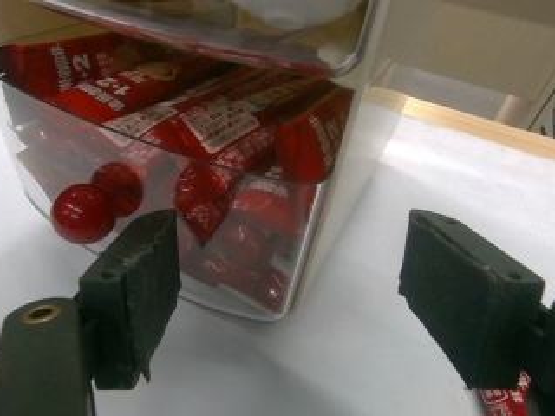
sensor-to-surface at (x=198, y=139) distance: 121 mm
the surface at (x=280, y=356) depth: 140 mm
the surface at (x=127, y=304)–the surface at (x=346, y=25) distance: 70 mm
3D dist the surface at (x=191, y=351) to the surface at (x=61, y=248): 77 mm
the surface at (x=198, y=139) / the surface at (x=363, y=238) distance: 107 mm
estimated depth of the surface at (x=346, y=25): 79 mm
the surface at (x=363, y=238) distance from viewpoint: 193 mm
